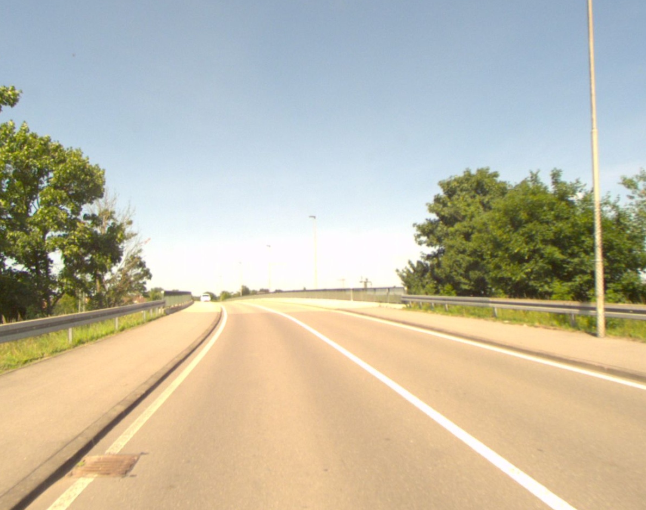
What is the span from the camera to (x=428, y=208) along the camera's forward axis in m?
28.5

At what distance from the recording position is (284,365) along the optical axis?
976 cm

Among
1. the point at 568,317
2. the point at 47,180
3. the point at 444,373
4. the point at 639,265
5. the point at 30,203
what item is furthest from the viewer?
the point at 47,180

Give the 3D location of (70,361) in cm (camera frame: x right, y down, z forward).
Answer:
(-506, 213, 929)

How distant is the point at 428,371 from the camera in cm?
897

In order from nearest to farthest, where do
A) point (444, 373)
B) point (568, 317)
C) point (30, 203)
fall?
point (444, 373) → point (568, 317) → point (30, 203)

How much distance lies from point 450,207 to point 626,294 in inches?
415

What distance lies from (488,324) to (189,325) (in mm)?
10503

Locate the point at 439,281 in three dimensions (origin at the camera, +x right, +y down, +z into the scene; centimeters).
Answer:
(625, 157, 2820)

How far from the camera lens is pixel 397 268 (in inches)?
1241

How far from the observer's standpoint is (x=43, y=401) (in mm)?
6201

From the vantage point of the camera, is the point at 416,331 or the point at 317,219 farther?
the point at 317,219

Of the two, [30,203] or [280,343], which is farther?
[30,203]

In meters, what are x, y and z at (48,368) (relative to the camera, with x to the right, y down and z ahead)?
(-5.05, 2.09, 8.49)

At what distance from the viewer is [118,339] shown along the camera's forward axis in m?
13.2

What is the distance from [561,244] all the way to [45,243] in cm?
1948

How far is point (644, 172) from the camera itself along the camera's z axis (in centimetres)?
1400

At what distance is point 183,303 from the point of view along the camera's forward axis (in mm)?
32719

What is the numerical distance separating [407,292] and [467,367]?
2068 centimetres

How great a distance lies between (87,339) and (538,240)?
50.8ft

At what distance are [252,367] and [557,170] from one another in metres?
15.3

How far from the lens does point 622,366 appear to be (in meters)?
8.66

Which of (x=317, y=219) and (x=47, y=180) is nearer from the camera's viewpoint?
(x=47, y=180)
